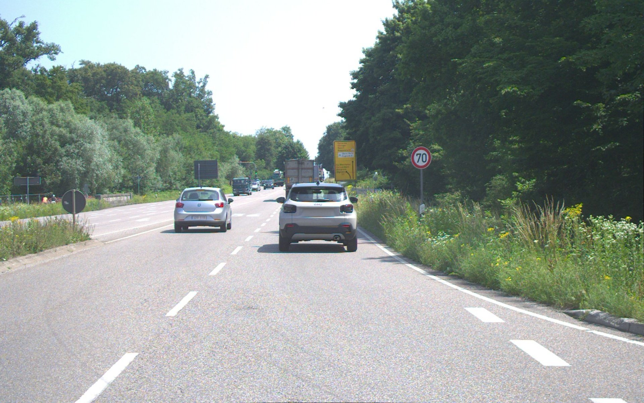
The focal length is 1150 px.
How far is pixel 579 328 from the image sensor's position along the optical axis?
41.3ft

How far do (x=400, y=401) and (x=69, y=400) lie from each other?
237 centimetres

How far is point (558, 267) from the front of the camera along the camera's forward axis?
1485cm

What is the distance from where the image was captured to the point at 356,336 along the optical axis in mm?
11785

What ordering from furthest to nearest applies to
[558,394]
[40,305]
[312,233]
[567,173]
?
[567,173], [312,233], [40,305], [558,394]

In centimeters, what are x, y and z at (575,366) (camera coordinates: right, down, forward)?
(219, 144, 985)

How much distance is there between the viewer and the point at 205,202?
117ft

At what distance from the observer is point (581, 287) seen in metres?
14.1

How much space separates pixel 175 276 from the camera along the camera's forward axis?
63.1ft

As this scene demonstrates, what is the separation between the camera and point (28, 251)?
21.7 metres

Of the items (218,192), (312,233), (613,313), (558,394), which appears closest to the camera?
(558,394)

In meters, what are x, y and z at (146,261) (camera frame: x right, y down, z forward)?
(-3.44, 1.25, 22.77)

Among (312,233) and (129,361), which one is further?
(312,233)

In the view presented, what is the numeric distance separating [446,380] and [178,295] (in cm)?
729

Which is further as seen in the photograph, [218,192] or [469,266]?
[218,192]

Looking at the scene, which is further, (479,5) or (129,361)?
(479,5)

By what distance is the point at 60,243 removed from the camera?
79.6 ft

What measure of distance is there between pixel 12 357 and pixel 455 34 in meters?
25.8

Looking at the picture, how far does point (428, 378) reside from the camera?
925 cm

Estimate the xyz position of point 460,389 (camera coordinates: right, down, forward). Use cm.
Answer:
(108, 147, 884)

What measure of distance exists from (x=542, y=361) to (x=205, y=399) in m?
3.47

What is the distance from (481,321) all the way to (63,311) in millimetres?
4977

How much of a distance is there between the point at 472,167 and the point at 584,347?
181ft
